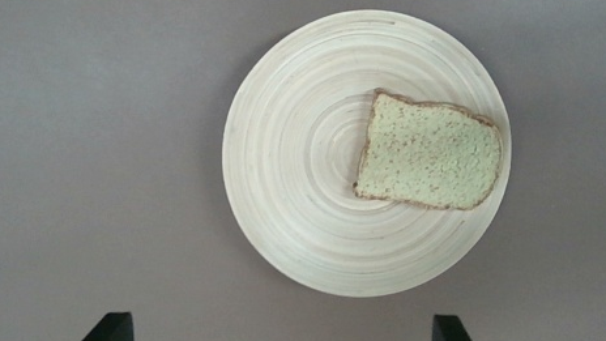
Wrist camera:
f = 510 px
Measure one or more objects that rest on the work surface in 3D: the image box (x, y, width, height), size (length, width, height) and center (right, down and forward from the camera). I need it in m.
1. round white wooden plate: [223, 10, 288, 287]; [0.296, 0.294, 0.038]; [0.069, -0.014, 0.545] m

